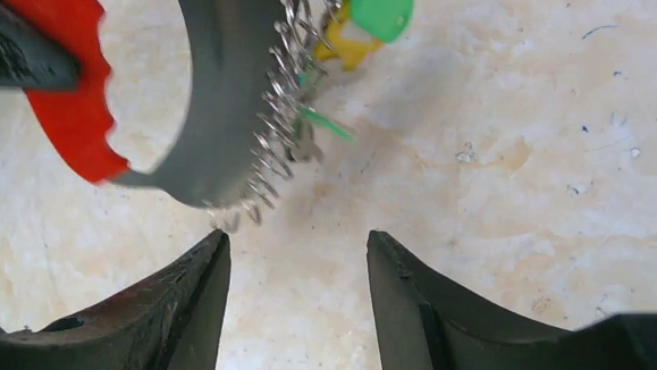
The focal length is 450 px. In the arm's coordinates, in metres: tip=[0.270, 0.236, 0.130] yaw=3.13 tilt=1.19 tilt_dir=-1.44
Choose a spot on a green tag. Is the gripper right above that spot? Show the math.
Green tag: pixel (382, 6)
Going straight down, the gripper lands at: (371, 271)
Offset right in the image ≈ 0.032 m
Offset up in the image ≈ 0.079 m
Image right, in the arm's axes = (cos(yaw), sin(yaw)) = (cos(3.13), sin(3.13)) = (-1.000, 0.012)
Image up, in the arm's axes = (-sin(yaw), cos(yaw)) = (-0.012, -1.000)
Move = offset right × image right + offset up × image up = 0.032 × (-1.000, 0.012) + 0.079 × (-0.012, -1.000) = (-0.033, -0.079) m
Target = tip + move = (0.270, 0.236) + (-0.033, -0.079) = (0.237, 0.157) m
Distance to move = √((-0.033)² + (-0.079)²) = 0.086 m
Lined up (within 0.02 m)? 0.086 ≥ 0.02, so no
